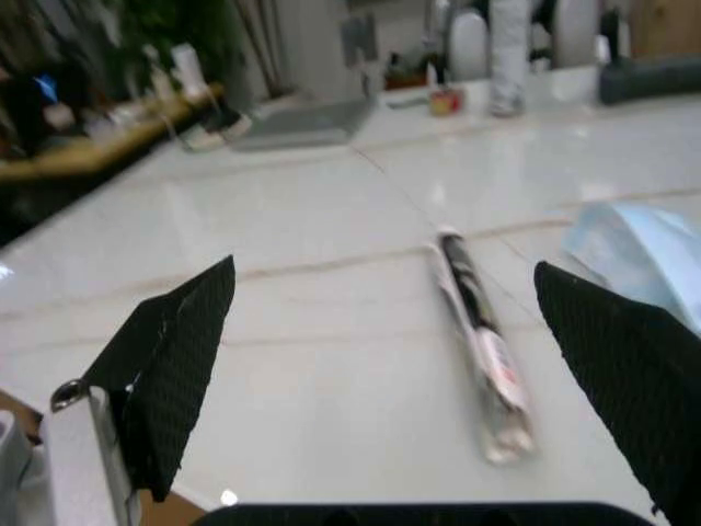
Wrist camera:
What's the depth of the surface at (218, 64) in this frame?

~2883 millimeters

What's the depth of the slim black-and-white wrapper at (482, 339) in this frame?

~252 millimeters

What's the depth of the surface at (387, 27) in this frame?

~2414 millimeters

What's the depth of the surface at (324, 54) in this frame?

~2725 millimeters

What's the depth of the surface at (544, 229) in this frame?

~371 millimeters

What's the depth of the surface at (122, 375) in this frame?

~71 millimeters

